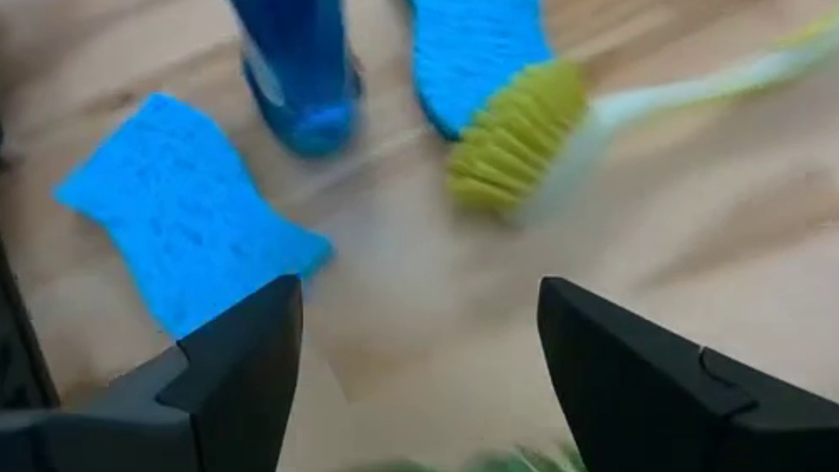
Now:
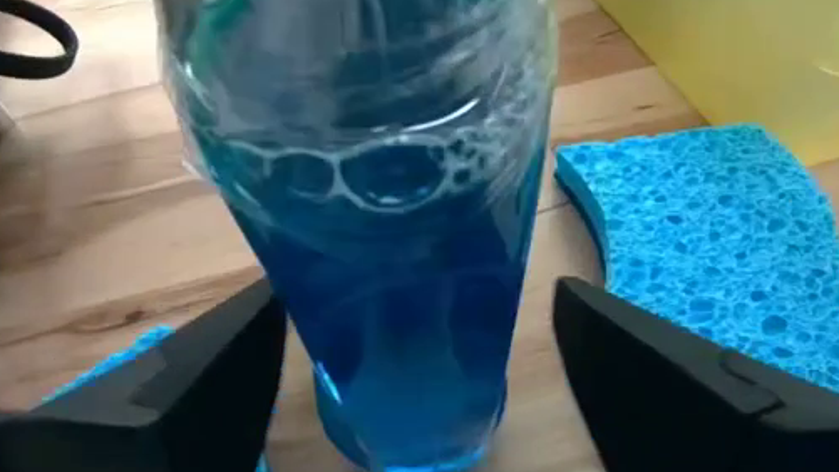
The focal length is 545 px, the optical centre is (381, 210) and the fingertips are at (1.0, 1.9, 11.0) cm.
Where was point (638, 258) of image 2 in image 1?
[430, 8]
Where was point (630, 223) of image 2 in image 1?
out of view
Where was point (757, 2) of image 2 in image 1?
out of view
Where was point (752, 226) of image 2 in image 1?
out of view
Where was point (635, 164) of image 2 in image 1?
out of view
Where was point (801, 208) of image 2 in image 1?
out of view
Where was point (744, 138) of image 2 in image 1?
out of view
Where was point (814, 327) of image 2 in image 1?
[522, 32]
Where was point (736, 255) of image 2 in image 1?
out of view
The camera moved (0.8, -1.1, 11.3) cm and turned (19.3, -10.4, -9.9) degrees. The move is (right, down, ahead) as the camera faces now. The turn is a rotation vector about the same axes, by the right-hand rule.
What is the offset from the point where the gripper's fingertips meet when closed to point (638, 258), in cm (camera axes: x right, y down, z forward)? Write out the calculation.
In image 1: (430, 8)
Lens distortion: small
With the camera's turn undone = (430, 8) rotated by (-19.3, 10.4, 9.9) degrees = (545, 216)
Parallax in x = 545 - 638 = -93 px
Pixels from centre = 545 - 381 = 164 px
Depth = (focal length * move right - pixels from centre * move ahead) / parallax = (545 * 0.8 - 164 * 11.3) / (-93) = (436 - 1853.2) / (-93) = -1417.2 / (-93) = 15.2 cm
Right of the camera = (x - centre x) * depth / focal length = (638 - 381) * 15.2 / 545 = 7.2 cm
Down from the camera = (y - centre y) * depth / focal length = (258 - 210) * 15.2 / 545 = 1.3 cm
Offset = (right, down, depth) - fingertips = (7.2, 1.3, 15.2) - (1.0, 1.9, 11.0) = (6.2, -0.6, 4.2) cm
Between the fingers? no
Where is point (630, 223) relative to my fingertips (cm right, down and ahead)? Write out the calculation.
In image 1: out of view, so can't triangulate
Depth ≈ 15.7 cm
Right of the camera = (x - centre x) * depth / focal length = (630 - 381) * 15.7 / 545 = 7.2 cm
Down from the camera = (y - centre y) * depth / focal length = (223 - 210) * 15.7 / 545 = 0.4 cm
Offset = (right, down, depth) - fingertips = (7.2, 0.4, 15.7) - (1.0, 1.9, 11.0) = (6.2, -1.5, 4.7) cm
Between the fingers? no
